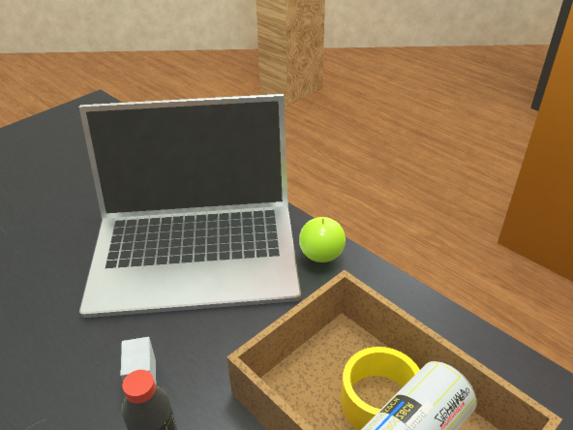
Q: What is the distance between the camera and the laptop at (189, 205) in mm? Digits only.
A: 929
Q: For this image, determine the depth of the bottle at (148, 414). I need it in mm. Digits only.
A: 550
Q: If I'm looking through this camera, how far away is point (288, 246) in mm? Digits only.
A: 868
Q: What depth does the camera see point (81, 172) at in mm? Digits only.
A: 1049
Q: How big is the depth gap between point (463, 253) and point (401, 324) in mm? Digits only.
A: 1249
